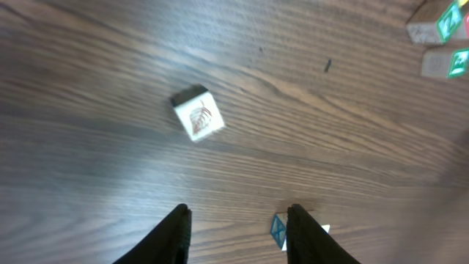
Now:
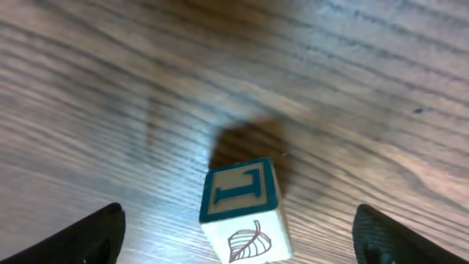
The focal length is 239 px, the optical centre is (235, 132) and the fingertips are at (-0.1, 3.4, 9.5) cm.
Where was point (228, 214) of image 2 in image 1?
[186, 98]
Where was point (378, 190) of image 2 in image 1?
[259, 97]
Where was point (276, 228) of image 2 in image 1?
[212, 104]
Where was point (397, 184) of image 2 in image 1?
[266, 92]
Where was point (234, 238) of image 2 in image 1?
[192, 115]
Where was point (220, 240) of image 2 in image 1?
[185, 117]
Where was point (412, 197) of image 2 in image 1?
[276, 99]
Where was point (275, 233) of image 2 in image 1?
[212, 107]
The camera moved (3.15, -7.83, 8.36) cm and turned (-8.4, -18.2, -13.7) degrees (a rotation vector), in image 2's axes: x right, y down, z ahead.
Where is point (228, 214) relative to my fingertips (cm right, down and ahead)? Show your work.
Match in image 1: (186, 98)
Lens distortion: small
Without the rotation = (186, 98) rotated by (8.4, 18.2, 13.7) degrees = (276, 60)
Shift in y = 60 − 214 = -154 px
Pixels from centre = 60 − 132 = -72 px
Depth = (focal length × move down − pixels from centre × move ahead) ÷ shift = (239 × (-7.83) − (-72) × 8.36) ÷ (-154) = (-1871.37 − (-601.92)) ÷ (-154) = -1269.45 ÷ (-154) = 8.2 cm
Right of the camera = (x − centre x) × depth ÷ focal length = (228 − 235) × 8.2 ÷ 239 = -0.2 cm
Down from the camera = (y − centre y) × depth ÷ focal length = (214 − 132) × 8.2 ÷ 239 = 2.8 cm
Offset = (right, down, depth) − fingertips = (-0.2, 2.8, 8.2) − (-0.1, 3.4, 9.5) = (-0.1, -0.6, -1.3) cm
Between the fingers? maybe
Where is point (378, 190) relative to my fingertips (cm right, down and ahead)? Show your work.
Match in image 1: (259, 97)
Lens distortion: small
Without the rotation = (259, 97) rotated by (8.4, 18.2, 13.7) degrees = (356, 73)
Shift in y = 73 − 190 = -117 px
Pixels from centre = 73 − 132 = -59 px
Depth = (focal length × move down − pixels from centre × move ahead) ÷ shift = (239 × (-7.83) − (-59) × 8.36) ÷ (-117) = (-1871.37 − (-493.24)) ÷ (-117) = -1378.13 ÷ (-117) = 11.8 cm
Right of the camera = (x − centre x) × depth ÷ focal length = (378 − 235) × 11.8 ÷ 239 = 7.1 cm
Down from the camera = (y − centre y) × depth ÷ focal length = (190 − 132) × 11.8 ÷ 239 = 2.9 cm
Offset = (right, down, depth) − fingertips = (7.1, 2.9, 11.8) − (-0.1, 3.4, 9.5) = (7.2, -0.5, 2.3) cm
Between the fingers? no
